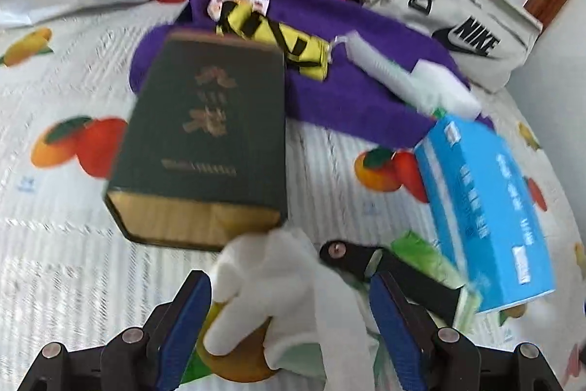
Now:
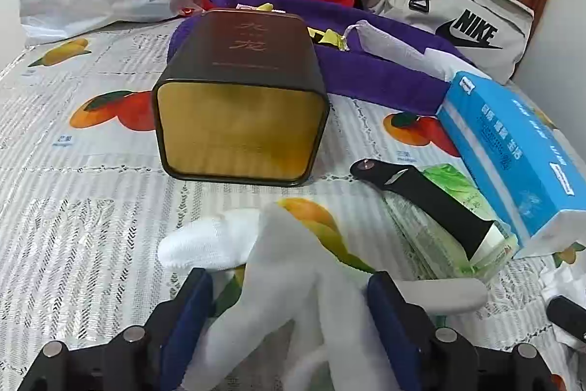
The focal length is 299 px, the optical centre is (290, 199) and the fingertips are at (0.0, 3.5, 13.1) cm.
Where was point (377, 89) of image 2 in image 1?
[354, 123]
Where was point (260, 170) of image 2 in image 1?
[219, 236]
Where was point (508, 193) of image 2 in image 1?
[465, 263]
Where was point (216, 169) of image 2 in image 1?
[175, 235]
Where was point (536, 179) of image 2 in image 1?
[494, 265]
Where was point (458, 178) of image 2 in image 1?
[424, 245]
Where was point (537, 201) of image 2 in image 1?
[488, 286]
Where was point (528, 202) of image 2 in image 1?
[481, 282]
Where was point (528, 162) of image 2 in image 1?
[491, 245]
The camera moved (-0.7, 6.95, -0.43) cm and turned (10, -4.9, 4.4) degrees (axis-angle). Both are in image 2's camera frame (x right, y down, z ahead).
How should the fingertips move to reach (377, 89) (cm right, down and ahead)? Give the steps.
Same point in image 1: (354, 123)
Lens distortion: too large to triangulate
Depth ≈ 23.7 cm
Right of the camera ≈ 7.6 cm
Down from the camera ≈ -9.5 cm
From the fingertips = (right, down, depth) − fingertips = (7.6, -9.5, 23.7) − (0.0, 3.5, 13.1) = (7.6, -13.0, 10.6) cm
Between the fingers? no
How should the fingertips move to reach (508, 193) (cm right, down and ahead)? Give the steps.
Same point in image 1: (465, 263)
Lens distortion: too large to triangulate
Depth ≈ 16.5 cm
Right of the camera ≈ 15.0 cm
Down from the camera ≈ -0.4 cm
From the fingertips = (right, down, depth) − fingertips = (15.0, -0.4, 16.5) − (0.0, 3.5, 13.1) = (15.0, -3.9, 3.4) cm
Between the fingers? no
